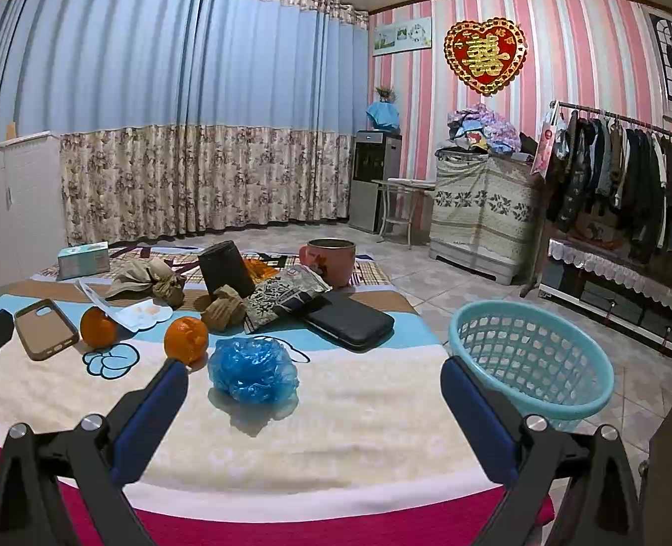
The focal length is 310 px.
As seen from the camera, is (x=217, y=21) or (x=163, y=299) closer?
(x=163, y=299)

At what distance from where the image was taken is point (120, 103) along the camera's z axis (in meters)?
1.62

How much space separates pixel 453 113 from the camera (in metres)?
2.06

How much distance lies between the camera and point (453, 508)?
6.00 inches

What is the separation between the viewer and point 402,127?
2.86m

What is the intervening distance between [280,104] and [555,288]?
273.3 cm

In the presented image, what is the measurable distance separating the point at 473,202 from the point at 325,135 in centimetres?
165.5

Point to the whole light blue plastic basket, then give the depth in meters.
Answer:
[531, 365], 0.420 meters

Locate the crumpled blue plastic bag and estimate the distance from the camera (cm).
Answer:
(253,370), 23.2 cm

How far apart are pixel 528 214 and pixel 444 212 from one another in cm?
66.7

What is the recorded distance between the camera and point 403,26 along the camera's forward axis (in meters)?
2.44

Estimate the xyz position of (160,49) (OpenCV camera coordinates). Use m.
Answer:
(-1.347, -1.772, 1.633)

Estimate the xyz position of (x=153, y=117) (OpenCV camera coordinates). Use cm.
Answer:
(-139.4, -121.5, 184.5)

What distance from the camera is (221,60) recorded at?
200.3cm

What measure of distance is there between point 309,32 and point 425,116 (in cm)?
144.4

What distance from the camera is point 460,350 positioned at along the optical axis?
309 millimetres

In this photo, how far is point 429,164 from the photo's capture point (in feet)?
9.02

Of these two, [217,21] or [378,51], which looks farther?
[378,51]

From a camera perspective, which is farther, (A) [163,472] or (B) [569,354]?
(B) [569,354]
